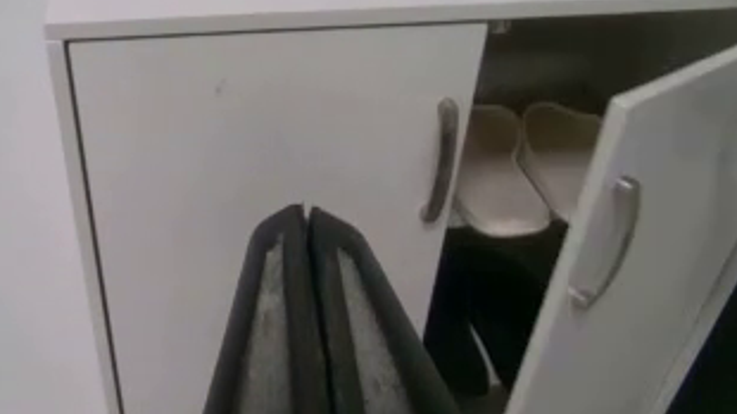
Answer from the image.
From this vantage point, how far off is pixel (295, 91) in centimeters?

Somewhere near 47.0 cm.

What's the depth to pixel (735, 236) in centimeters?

It's 64.0 cm away.

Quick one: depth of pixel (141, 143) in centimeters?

It's about 45.7 cm away.

